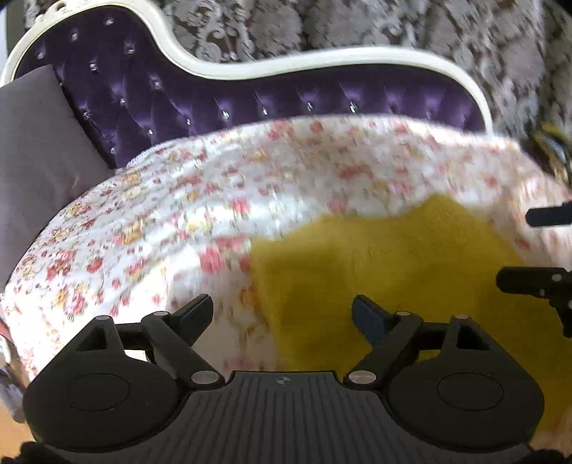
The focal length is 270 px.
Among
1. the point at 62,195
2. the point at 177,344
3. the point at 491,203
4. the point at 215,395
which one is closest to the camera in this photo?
the point at 215,395

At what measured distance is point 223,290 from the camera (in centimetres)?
21.0

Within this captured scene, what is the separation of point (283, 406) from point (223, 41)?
0.682 metres

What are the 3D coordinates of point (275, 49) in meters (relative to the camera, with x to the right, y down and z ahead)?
(-0.015, -0.436, 0.500)

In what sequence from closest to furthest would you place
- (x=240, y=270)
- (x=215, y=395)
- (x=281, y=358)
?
1. (x=215, y=395)
2. (x=281, y=358)
3. (x=240, y=270)

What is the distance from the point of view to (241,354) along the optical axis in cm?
16.4

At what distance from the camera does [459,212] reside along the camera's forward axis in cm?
20.7

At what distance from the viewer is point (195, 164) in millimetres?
435

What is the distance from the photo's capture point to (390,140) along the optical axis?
438 mm

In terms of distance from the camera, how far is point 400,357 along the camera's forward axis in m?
0.067

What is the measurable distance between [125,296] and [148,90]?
521 millimetres

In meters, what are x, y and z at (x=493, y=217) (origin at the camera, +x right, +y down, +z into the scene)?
(0.250, -0.025, 0.240)

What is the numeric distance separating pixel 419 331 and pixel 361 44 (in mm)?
625

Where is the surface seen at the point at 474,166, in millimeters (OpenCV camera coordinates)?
(344, -128, 370)

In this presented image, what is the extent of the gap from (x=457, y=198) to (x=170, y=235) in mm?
345

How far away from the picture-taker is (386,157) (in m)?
0.383

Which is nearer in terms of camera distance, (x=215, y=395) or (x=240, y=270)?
(x=215, y=395)

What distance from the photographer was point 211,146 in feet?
1.603

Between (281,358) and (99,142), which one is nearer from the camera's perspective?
(281,358)

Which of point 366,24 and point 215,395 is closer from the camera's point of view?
point 215,395

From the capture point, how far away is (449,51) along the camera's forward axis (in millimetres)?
428

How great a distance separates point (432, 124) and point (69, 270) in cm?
71.1

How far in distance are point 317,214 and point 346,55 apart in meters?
0.439
